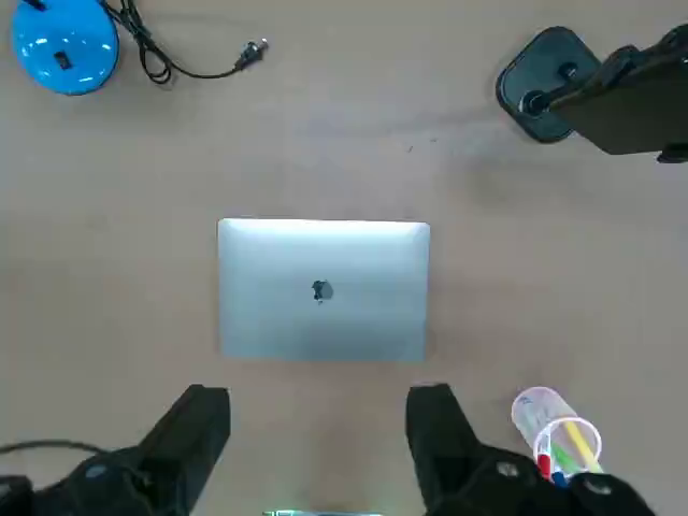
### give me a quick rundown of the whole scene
A closed silver laptop sits in the middle of a plain beige surface, with a blue round base and a black power cable at the top left and a dark stand-like object at the top right. A clear cup with colorful pens or markers is at the lower right. Black gripper or robot parts come in from the bottom edge.

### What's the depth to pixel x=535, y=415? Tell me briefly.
Pixel x=535, y=415 lies at roughly 0.596m from the camera.

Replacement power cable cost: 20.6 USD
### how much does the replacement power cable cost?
It costs 20.6 USD.

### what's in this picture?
A top-down view of a closed silver laptop on a beige surface, with a blue round base, a black cable, a dark stand-like object, a cup of pens or markers and black robot parts around it.

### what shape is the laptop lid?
It's a rectangle with rounded corners.

